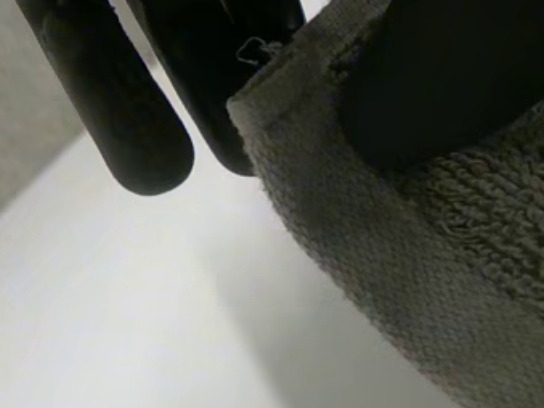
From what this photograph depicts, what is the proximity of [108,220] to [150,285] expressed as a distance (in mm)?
100

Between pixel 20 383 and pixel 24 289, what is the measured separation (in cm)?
9.4

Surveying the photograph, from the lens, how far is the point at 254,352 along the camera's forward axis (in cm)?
20.8

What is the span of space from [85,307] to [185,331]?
93 millimetres

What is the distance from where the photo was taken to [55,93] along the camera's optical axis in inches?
21.71

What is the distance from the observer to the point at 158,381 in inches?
9.28

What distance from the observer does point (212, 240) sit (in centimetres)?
27.8

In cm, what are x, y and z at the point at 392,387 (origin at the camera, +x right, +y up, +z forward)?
(3.1, -4.7, 16.2)

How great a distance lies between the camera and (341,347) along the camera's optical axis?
0.184 metres

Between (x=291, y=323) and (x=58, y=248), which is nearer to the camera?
(x=291, y=323)

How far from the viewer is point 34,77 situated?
0.541 meters

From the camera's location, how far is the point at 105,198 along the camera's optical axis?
0.410 m

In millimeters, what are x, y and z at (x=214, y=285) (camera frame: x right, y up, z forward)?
(-22, -32, 253)

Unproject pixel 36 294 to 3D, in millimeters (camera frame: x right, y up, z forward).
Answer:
(-135, -52, 375)

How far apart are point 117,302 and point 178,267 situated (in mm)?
39

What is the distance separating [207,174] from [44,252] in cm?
15.0

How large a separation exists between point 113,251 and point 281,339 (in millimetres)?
165

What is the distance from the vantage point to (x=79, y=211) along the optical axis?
427 mm

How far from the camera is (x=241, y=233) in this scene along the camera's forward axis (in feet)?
0.870
